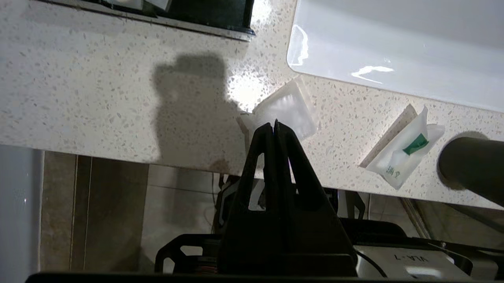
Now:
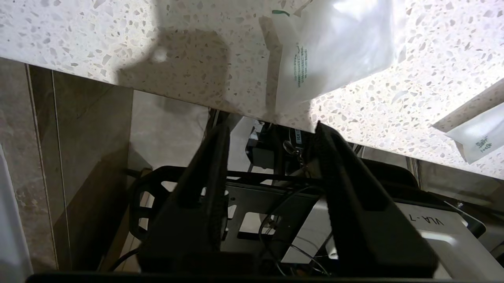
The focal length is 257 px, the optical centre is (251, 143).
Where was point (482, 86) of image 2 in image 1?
[377, 137]
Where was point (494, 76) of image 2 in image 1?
[381, 130]
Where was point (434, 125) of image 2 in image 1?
[360, 165]
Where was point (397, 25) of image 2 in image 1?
[311, 111]
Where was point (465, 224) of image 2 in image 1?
[451, 260]
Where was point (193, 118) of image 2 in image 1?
[201, 213]
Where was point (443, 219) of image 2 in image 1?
[427, 257]
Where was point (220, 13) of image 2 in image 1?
[214, 118]
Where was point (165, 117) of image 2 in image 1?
[174, 217]
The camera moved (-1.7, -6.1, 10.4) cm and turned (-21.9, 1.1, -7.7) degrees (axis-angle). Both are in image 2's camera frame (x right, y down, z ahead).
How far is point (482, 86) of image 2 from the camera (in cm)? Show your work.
In image 1: (377, 137)
Lens distortion: small
Corrected for the turn = (377, 137) rotated by (21.9, -1.1, 7.7) degrees = (386, 52)
Disparity in x = 386 - 482 = -96 px
Pixels from centre = 386 - 251 = 135 px
Depth = (focal length * move right - pixels from centre * move ahead) / disparity = (257 * (-1.7) - 135 * 10.4) / (-96) = (-436.9 - 1404) / (-96) = -1840.9 / (-96) = 19.2 cm
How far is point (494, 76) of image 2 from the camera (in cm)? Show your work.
In image 1: (381, 130)
Lens distortion: small
Corrected for the turn = (381, 130) rotated by (21.9, -1.1, 7.7) degrees = (393, 45)
Disparity in x = 393 - 494 = -101 px
Pixels from centre = 393 - 251 = 142 px
Depth = (focal length * move right - pixels from centre * move ahead) / disparity = (257 * (-1.7) - 142 * 10.4) / (-101) = (-436.9 - 1476.8) / (-101) = -1913.7 / (-101) = 18.9 cm
